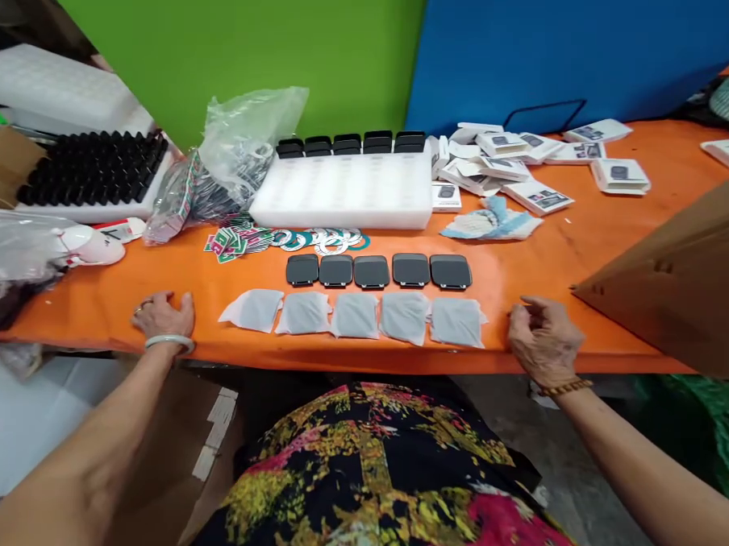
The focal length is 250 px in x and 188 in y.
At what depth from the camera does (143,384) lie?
273 mm

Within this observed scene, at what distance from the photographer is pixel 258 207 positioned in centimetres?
48.4

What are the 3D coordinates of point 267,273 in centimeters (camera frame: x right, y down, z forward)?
(-18.2, 0.2, 45.3)

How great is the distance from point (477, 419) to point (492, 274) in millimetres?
285

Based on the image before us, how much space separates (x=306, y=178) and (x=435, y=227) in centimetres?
29.5

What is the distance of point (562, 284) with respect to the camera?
0.448m

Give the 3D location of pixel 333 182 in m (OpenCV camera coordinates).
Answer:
(-0.065, -0.246, 0.510)

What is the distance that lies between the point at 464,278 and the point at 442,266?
0.042 meters

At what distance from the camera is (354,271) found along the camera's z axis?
1.485 feet

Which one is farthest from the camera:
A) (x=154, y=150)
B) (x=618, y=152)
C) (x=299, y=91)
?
(x=618, y=152)

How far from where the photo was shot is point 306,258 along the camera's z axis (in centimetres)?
47.2

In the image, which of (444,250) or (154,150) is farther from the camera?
(154,150)

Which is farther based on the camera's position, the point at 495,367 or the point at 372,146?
the point at 372,146

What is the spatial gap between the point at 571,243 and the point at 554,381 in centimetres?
31.0

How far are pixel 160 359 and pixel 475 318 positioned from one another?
1.478ft

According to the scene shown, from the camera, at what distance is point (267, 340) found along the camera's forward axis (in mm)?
386

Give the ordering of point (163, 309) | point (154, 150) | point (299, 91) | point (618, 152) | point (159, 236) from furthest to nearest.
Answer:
point (618, 152) > point (154, 150) > point (159, 236) > point (299, 91) > point (163, 309)

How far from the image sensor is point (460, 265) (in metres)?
0.464

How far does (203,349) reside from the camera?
1.274 feet

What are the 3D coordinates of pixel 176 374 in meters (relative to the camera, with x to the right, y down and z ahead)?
(-0.489, 0.353, 0.596)

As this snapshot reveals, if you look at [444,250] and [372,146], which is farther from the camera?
[372,146]

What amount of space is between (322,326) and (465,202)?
1.391 feet

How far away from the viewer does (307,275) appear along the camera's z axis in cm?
44.8
